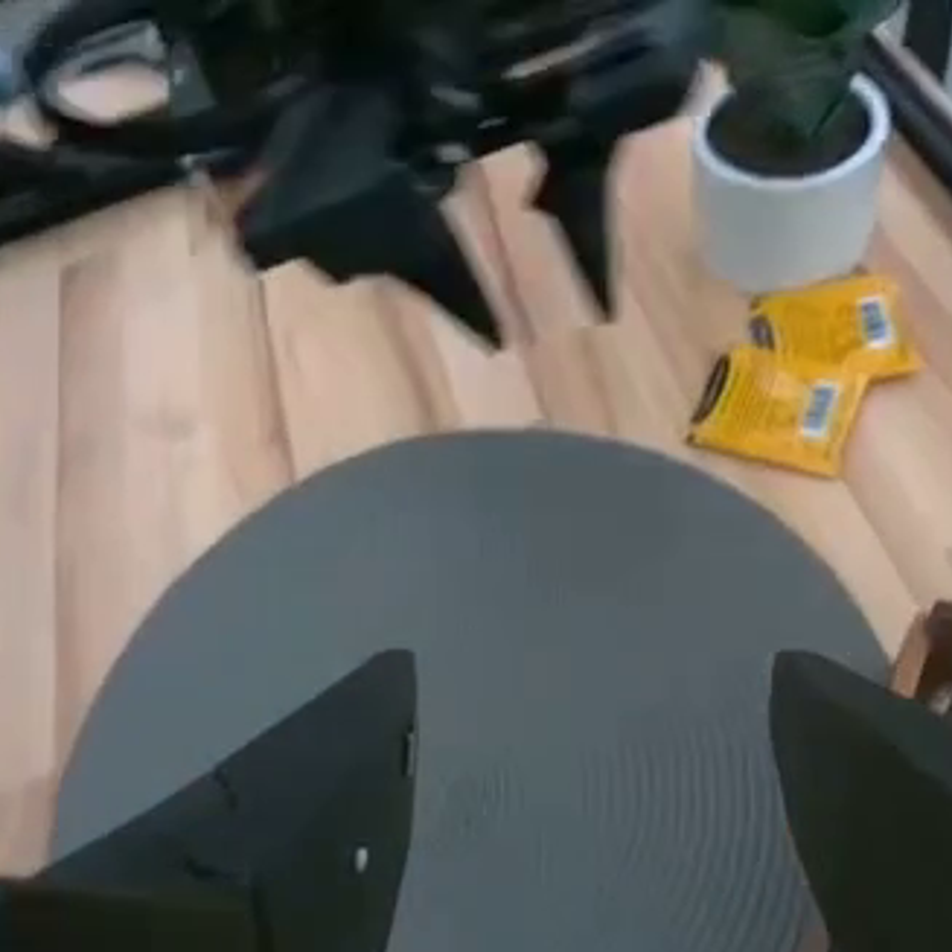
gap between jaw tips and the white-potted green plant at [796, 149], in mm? 421
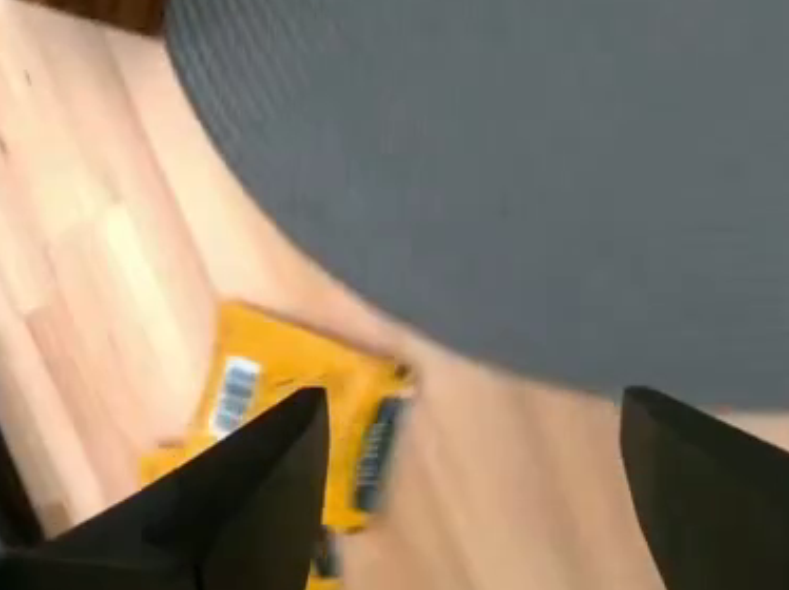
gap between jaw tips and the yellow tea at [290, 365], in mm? 139
